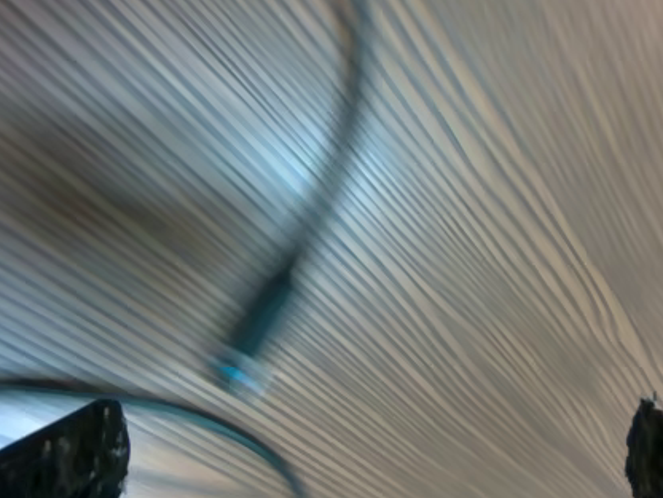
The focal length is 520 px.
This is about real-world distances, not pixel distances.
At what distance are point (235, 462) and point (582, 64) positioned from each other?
0.666 ft

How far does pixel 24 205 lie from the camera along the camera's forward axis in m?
0.134

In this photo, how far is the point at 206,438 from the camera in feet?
0.565

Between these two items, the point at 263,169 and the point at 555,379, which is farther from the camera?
the point at 555,379

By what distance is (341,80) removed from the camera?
16.1cm

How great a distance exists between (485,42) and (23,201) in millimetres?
151

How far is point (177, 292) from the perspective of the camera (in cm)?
15.6

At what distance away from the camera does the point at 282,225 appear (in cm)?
16.5

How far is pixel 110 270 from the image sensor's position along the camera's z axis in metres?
0.146

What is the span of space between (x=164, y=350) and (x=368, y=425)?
0.283ft

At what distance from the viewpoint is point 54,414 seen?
0.150m

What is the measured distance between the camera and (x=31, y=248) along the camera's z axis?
0.137m

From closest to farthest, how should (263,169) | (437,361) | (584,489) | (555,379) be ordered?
(263,169), (437,361), (555,379), (584,489)

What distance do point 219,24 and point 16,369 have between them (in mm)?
105

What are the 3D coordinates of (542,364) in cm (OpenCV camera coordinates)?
(10.2, 5.6, 24.2)

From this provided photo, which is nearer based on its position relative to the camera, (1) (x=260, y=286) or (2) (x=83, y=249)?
(2) (x=83, y=249)

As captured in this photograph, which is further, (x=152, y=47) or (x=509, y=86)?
(x=509, y=86)

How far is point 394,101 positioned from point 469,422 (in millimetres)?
146

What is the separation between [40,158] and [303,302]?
8.4 centimetres

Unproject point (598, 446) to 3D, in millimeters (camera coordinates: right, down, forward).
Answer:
(155, 114, 285)

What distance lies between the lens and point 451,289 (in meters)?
0.203

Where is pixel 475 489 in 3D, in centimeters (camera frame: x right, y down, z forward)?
(7.0, 11.5, 24.3)

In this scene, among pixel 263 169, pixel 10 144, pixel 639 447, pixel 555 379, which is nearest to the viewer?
pixel 639 447
